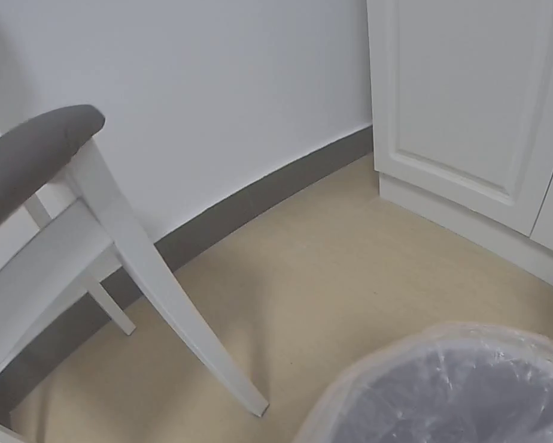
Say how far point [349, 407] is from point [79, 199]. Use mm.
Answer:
237 millimeters.
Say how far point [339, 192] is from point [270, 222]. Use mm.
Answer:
211 millimeters.
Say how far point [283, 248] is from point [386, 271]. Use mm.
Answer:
248 millimeters.
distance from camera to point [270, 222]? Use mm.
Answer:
830 millimeters.
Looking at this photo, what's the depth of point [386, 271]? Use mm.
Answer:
596 millimeters.
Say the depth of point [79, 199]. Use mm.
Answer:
210 millimeters.
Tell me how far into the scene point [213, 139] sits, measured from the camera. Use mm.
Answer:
732 millimeters.
